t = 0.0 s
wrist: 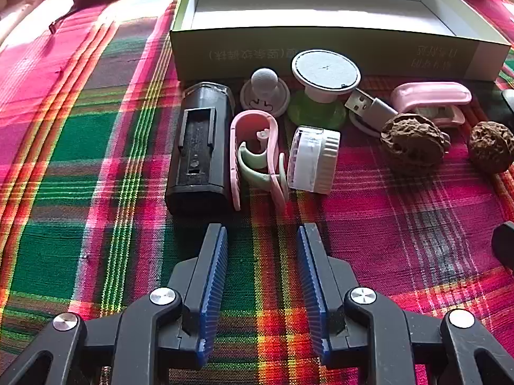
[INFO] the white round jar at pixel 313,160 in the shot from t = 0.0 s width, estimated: 19mm
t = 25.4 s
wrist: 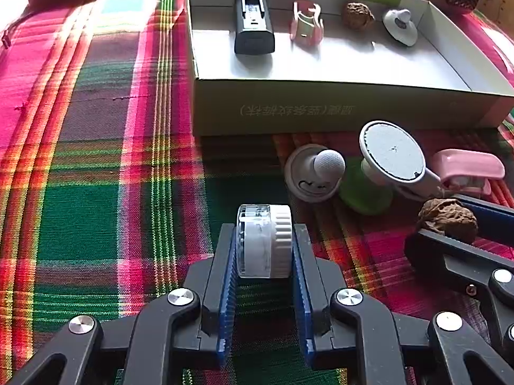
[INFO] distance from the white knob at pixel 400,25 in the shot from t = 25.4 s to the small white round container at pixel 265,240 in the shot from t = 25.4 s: 244mm
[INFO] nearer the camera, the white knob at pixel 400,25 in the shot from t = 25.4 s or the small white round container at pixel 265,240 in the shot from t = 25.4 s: The small white round container
